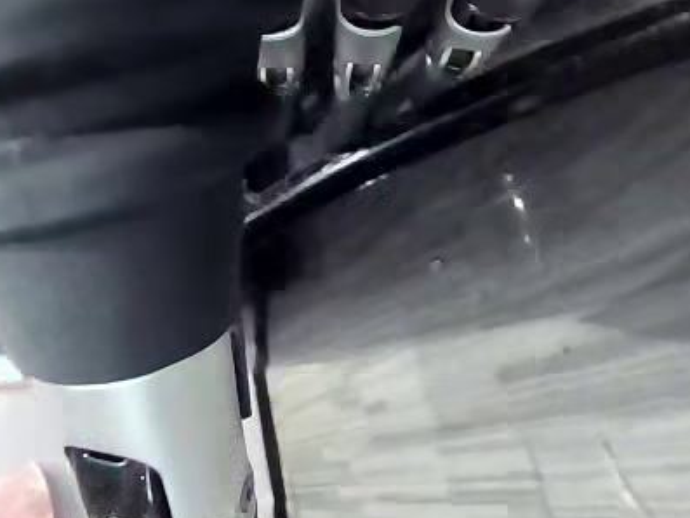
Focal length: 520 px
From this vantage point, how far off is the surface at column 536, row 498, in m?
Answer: ~0.810 metres
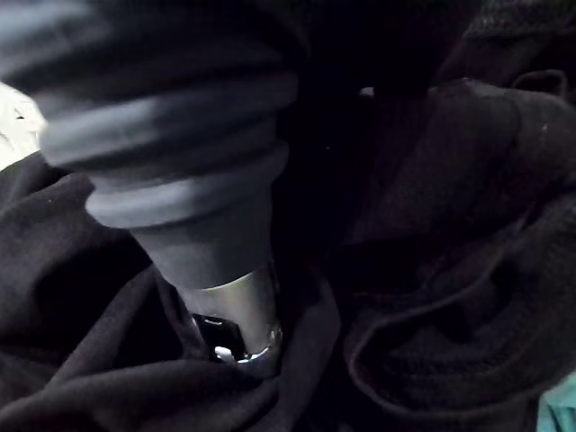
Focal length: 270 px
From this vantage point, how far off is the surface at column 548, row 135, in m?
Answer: ~0.064 metres
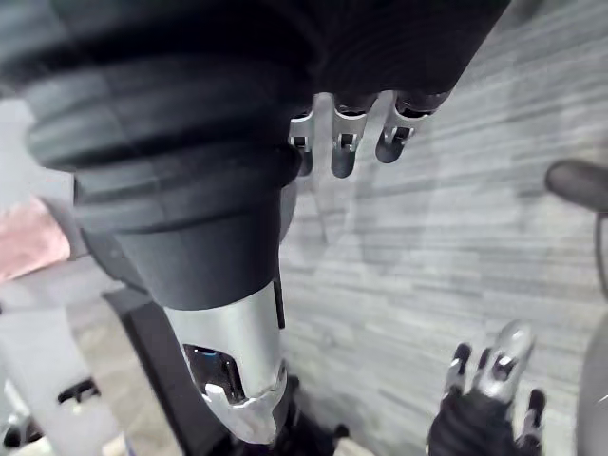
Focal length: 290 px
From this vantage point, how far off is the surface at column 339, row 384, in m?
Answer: ~1.211 metres
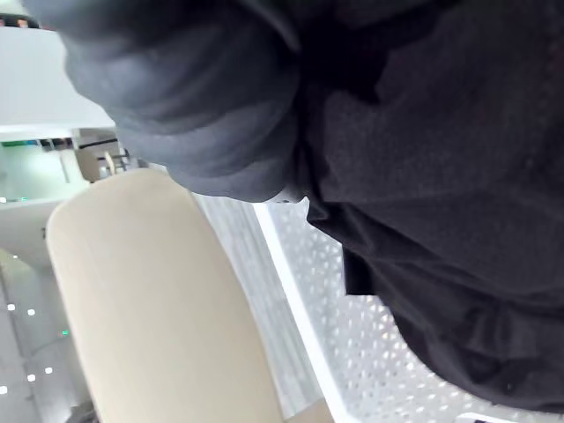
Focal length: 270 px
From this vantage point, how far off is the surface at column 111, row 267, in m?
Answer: ~0.321 metres
